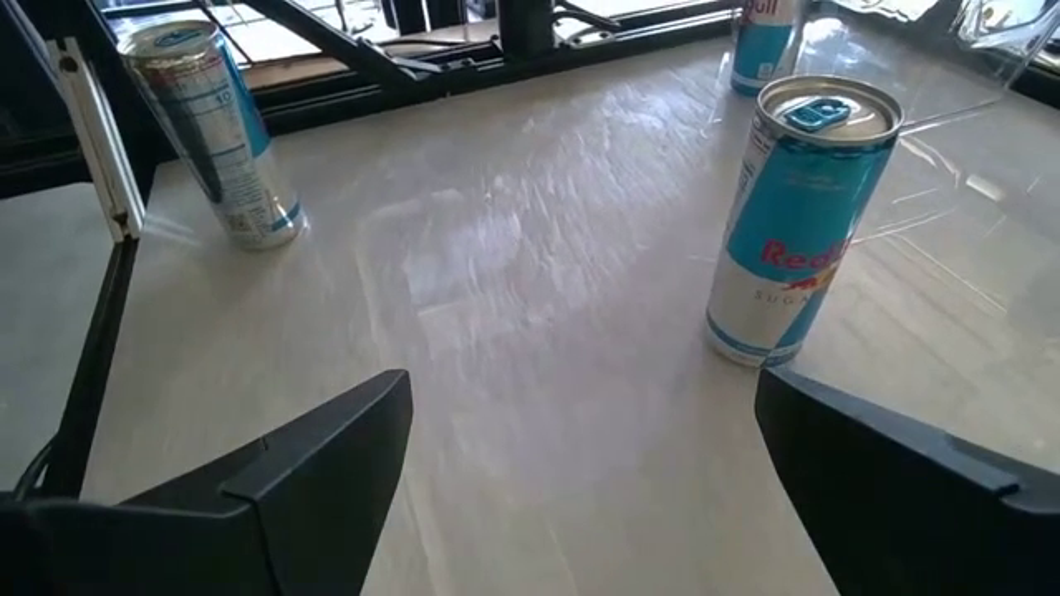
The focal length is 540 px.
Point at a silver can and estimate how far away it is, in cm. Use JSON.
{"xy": [174, 52], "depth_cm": 28.6}
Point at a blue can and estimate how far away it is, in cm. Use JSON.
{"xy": [825, 126], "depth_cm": 19.7}
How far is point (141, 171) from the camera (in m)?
0.443
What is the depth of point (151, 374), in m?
0.305
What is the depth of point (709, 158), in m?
0.427
